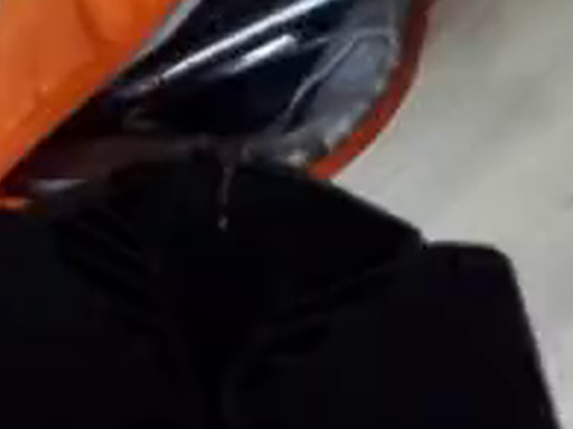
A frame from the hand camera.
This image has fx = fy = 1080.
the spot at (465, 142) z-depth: 39.0 centimeters
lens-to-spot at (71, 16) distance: 30.2 centimeters
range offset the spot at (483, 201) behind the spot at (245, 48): 9.2 centimeters
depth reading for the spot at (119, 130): 33.4 centimeters
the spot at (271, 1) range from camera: 30.6 centimeters
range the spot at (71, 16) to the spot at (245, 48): 5.2 centimeters
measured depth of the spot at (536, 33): 34.6 centimeters
